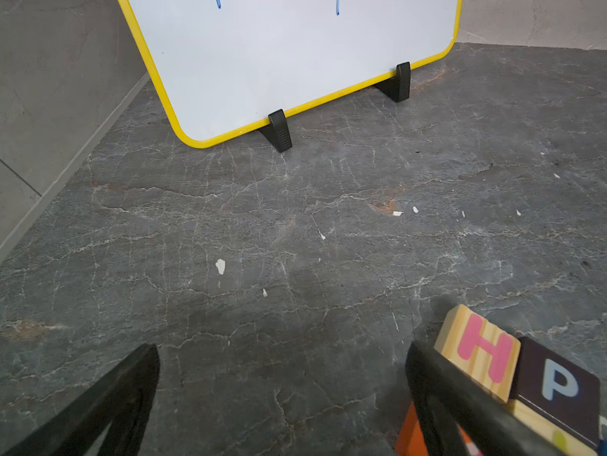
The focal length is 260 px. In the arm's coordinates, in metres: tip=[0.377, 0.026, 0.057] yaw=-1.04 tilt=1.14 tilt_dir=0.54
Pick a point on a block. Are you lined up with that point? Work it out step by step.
Block: pixel (482, 350)
Spot straight below the gripper: (284, 380)
Gap right in the image: about 0.097 m
Gap up in the image: about 0.009 m
Image right, in the arm's axes = (cos(yaw), sin(yaw)) = (cos(-1.04), sin(-1.04)) = (0.506, -0.862)
Image up, in the arm's axes = (-sin(yaw), cos(yaw)) = (0.862, 0.506)
Move = gap right * image right + gap up * image up = 0.097 * (0.506, -0.862) + 0.009 * (0.862, 0.506) = (0.057, -0.079) m
Target = tip + move = (0.377, 0.026) + (0.057, -0.079) = (0.434, -0.053) m
Distance to move = sqrt(0.057^2 + (-0.079)^2) = 0.097 m
Lined up (within 0.02 m)? 0.097 >= 0.02, so no
